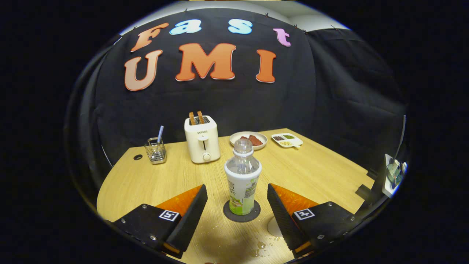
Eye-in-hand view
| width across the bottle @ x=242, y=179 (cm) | 4.6 |
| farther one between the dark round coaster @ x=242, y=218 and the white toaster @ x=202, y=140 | white toaster |
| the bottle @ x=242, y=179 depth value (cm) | 15.7 |
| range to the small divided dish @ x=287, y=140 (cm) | 60.9 |
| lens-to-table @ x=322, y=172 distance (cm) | 36.7 |
